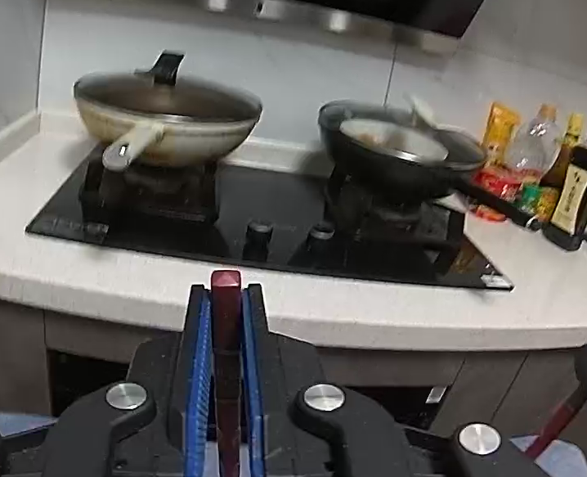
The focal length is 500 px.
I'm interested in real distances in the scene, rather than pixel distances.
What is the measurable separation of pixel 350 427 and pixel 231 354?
0.177 ft

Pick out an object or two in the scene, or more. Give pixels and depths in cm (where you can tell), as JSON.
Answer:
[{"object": "dark red chopstick", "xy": [228, 421]}, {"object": "black hob", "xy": [266, 225], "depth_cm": 74.3}]

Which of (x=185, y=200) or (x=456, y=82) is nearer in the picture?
(x=185, y=200)

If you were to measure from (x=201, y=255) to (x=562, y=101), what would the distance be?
105.3cm

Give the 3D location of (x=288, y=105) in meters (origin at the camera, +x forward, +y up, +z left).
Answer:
(1.098, 0.294, 0.009)

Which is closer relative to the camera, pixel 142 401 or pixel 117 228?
pixel 142 401

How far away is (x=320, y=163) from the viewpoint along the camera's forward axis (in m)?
1.132

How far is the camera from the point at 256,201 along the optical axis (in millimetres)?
912

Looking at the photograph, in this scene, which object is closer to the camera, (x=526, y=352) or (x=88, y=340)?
(x=88, y=340)

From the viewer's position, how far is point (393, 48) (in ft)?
3.506

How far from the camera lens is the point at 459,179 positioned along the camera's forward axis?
0.762 m

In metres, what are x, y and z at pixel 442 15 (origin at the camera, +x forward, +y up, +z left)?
(0.950, 0.453, -0.326)

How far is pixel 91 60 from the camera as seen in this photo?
995 mm

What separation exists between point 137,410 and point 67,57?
1.109 metres

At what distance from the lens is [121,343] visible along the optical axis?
621mm

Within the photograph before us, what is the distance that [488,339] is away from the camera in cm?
68.6

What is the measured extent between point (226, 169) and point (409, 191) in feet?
1.307

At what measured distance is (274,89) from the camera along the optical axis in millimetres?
1077
